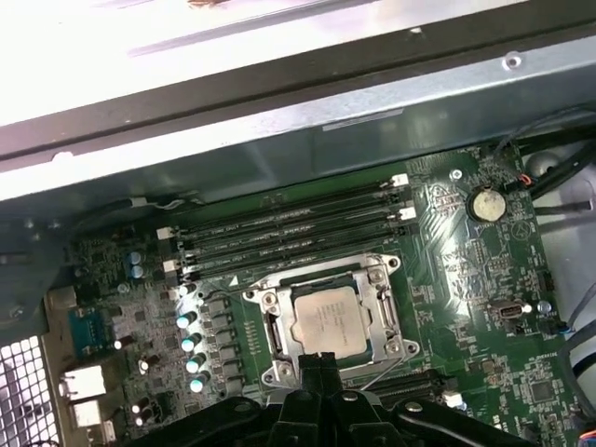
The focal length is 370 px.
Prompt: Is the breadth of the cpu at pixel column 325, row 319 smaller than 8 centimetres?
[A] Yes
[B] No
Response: [A]

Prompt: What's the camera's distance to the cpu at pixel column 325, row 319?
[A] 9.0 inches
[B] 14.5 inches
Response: [A]

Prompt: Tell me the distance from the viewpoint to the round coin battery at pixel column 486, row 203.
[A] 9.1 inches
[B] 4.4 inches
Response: [A]

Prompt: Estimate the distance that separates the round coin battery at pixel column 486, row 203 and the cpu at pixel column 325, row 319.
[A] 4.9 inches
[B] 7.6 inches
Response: [A]

